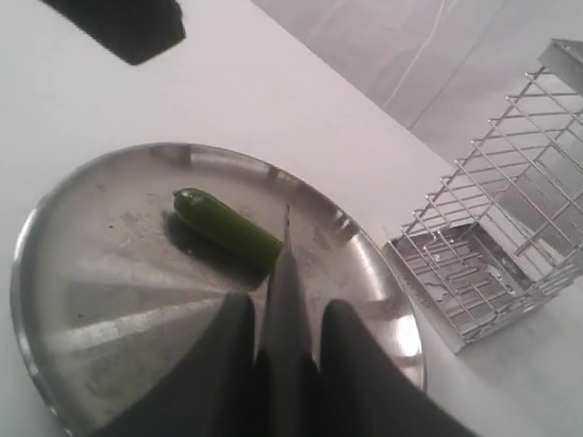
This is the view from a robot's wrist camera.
(1) Compare the depth of the point at (559, 308) and the point at (355, 16); which is closer to the camera? Answer in a sentence.
Solution: When the point at (559, 308) and the point at (355, 16) are compared by distance to the camera, the closer is the point at (559, 308).
(2) Less than 0.4 m from the camera: is that where the point at (436, 52) is? True or false?
Solution: False
(3) For this image, determine the depth of the point at (251, 415). Round it. Answer in a sentence.
Solution: The point at (251, 415) is at a depth of 0.07 m.
(4) Estimate the extra distance from the camera to the point at (386, 200) compared with the point at (117, 167). Round it. Answer in a sentence.
Solution: Along the optical axis, the point at (386, 200) is offset behind the point at (117, 167) by 0.17 m.
(5) Quick one: depth of the point at (76, 432)? Round it. Answer in a sentence.
Solution: The camera is separated from the point at (76, 432) by 0.23 m.
(6) What's the 3D distance the point at (436, 52) to the point at (386, 200)? Round it. Answer in a sentence.
Solution: The real-world distance between the point at (436, 52) and the point at (386, 200) is approximately 0.26 m.
